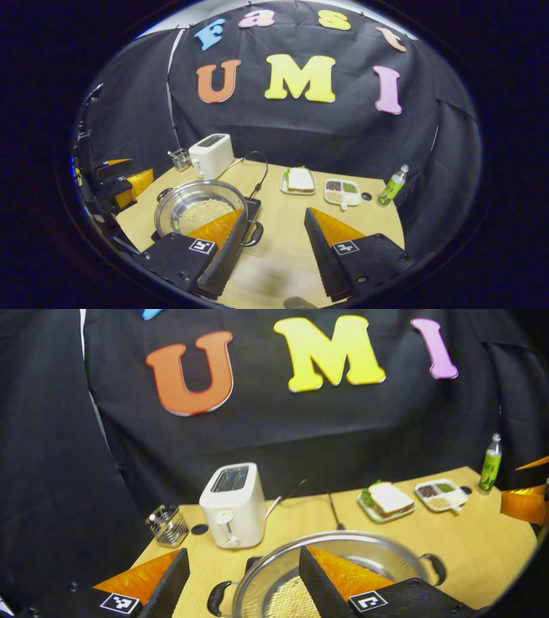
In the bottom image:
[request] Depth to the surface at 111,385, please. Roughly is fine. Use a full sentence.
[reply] The camera is separated from the surface at 111,385 by 56 centimeters.
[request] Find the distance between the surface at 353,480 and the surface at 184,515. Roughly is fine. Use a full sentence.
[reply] The surface at 184,515 lies at a distance from the surface at 353,480 of about 59 centimeters.
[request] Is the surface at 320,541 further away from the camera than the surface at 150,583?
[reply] Yep.
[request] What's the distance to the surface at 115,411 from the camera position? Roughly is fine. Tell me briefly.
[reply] The surface at 115,411 is at a depth of 59 centimeters.
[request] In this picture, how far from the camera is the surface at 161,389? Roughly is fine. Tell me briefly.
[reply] The scene depth at the surface at 161,389 is 59 centimeters.
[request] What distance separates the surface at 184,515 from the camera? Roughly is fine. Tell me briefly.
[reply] The surface at 184,515 sits 62 centimeters from the camera.
